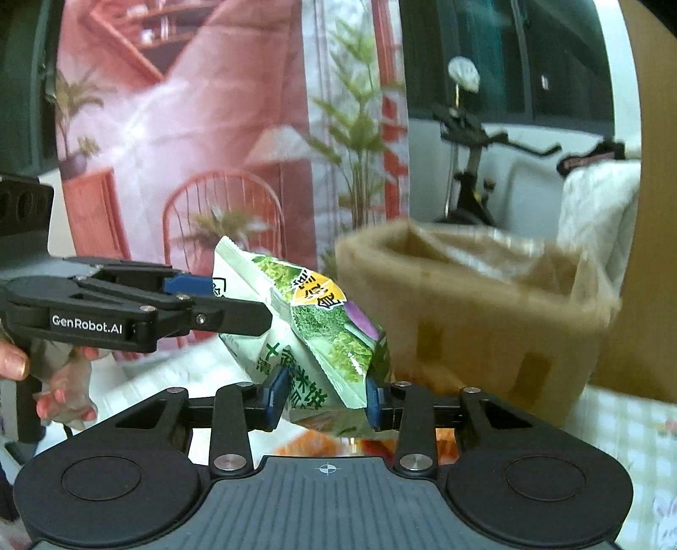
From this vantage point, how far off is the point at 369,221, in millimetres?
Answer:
1174 mm
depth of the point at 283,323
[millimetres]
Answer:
141 mm
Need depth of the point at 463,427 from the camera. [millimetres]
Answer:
78 mm
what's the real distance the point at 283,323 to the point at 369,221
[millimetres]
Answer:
1090 mm
